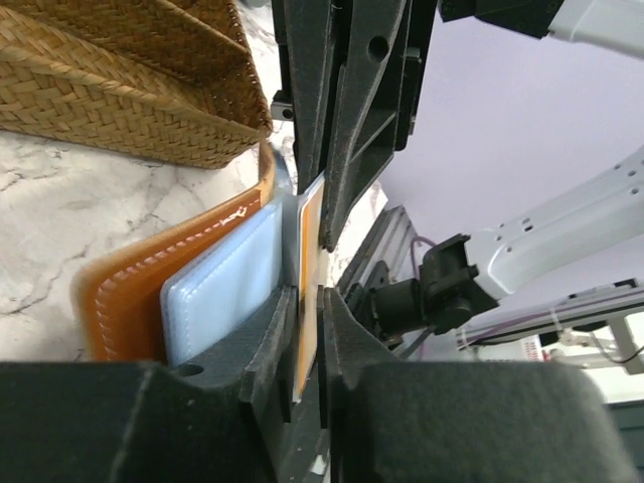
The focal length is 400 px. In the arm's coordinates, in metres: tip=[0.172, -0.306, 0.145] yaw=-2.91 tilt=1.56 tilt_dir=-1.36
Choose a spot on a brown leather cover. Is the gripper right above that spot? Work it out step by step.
Brown leather cover: at (117, 289)
Where the gripper would land: (307, 296)
Gap right in the picture ≈ -0.070 m
Gap up in the picture ≈ -0.035 m
Picture right, in the arm's axes = (cos(yaw), sin(yaw)) = (cos(-2.91), sin(-2.91)) = (-0.973, -0.230)
Picture up, in the arm's axes = (-sin(yaw), cos(yaw)) = (0.230, -0.973)
Move = gap right × picture right + gap up × picture up = -0.070 × (-0.973, -0.230) + (-0.035) × (0.230, -0.973) = (0.060, 0.050) m
Goal = tip + move = (0.172, -0.306) + (0.060, 0.050) = (0.232, -0.256) m
Length of the move = √(0.060² + 0.050²) = 0.078 m
Lined up (within 0.02 m)? 0.078 ≥ 0.02, so no
